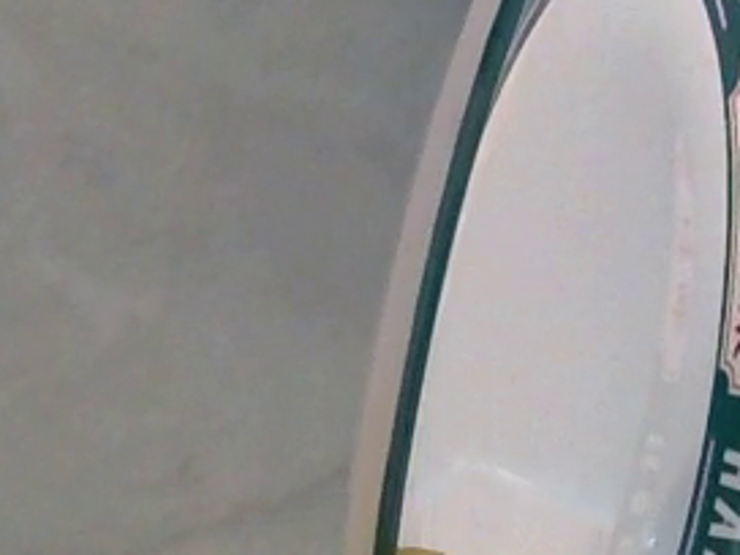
### How much extra depth does the spot at pixel (678, 156) have over the spot at pixel (589, 112) in centimeters? Reply in plain English.
I'd say 3.1 centimeters.

### Camera-to-spot at pixel (9, 189) range in centimeters? Reply in plain English.
Close to 28.5 centimeters.

### What's farther from the viewpoint: the spot at pixel (131, 433) or the spot at pixel (520, 99)? Reply in plain English.
The spot at pixel (131, 433) is the farther one.

### What's the distance to the spot at pixel (711, 404) from the camera position in centimeters? Reply in plain English.
The camera is 21.5 centimeters from the spot at pixel (711, 404).

### Checking: how far is the spot at pixel (692, 344) from my camera right now in centimeters? Reply in plain English.
21.0 centimeters from the camera.

### Could you work out the distance between the spot at pixel (678, 156) and the spot at pixel (692, 344) in centimeters? Reply in plain English.
Around 4.0 centimeters, point to point.

